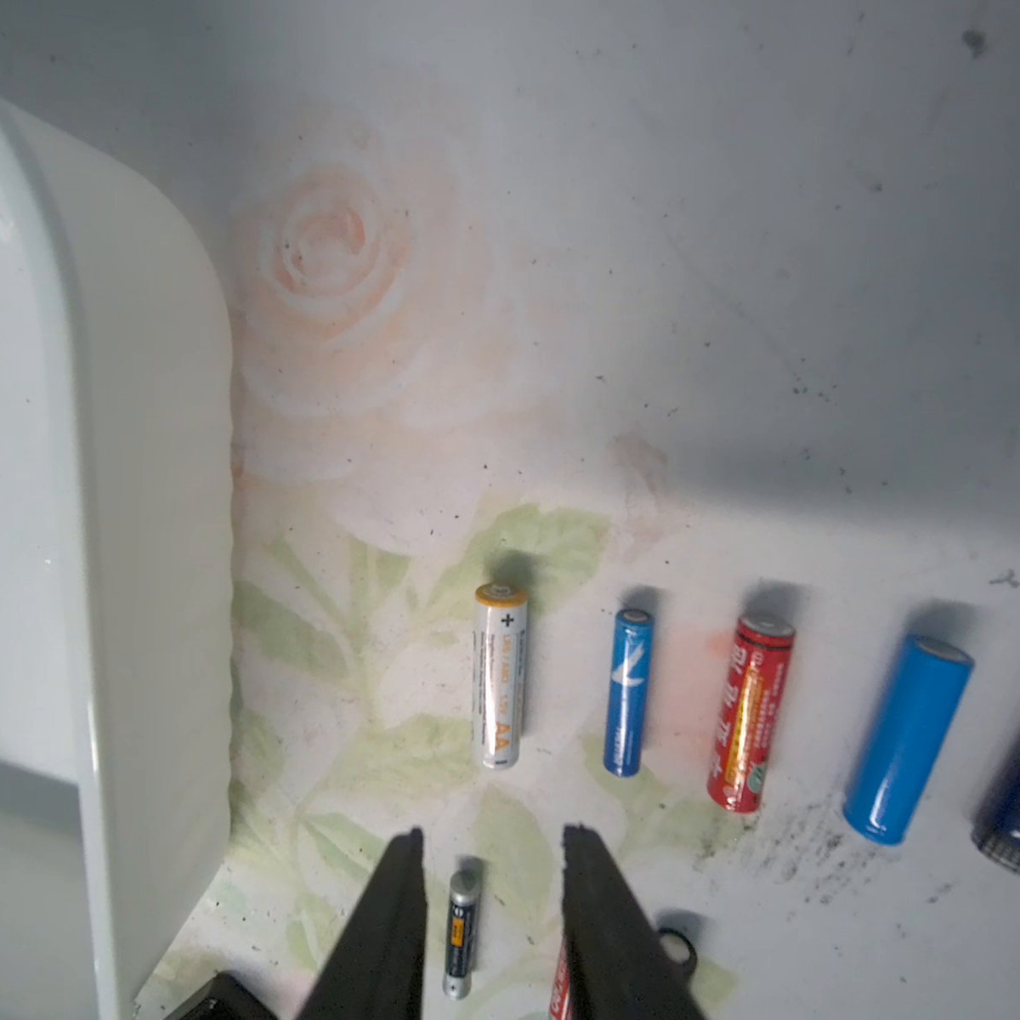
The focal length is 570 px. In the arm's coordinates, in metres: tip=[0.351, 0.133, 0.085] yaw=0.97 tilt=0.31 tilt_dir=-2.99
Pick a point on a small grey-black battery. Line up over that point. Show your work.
Small grey-black battery: at (460, 936)
Spot straight below the gripper: (480, 852)
Error right in the image ≈ -0.022 m
Error up in the image ≈ -0.094 m
Image right, in the arm's axes = (cos(yaw), sin(yaw)) = (cos(0.97), sin(0.97)) = (0.565, 0.825)
Image up, in the arm's axes = (-sin(yaw), cos(yaw)) = (-0.825, 0.565)
Move = error right × image right + error up × image up = -0.022 × (0.565, 0.825) + (-0.094) × (-0.825, 0.565) = (0.065, -0.071) m
Target = tip + move = (0.351, 0.133) + (0.065, -0.071) = (0.416, 0.062) m
Length of the move = √(0.065² + (-0.071)²) = 0.096 m
Already lined up (within 0.02 m)? 0.096 ≥ 0.02, so no
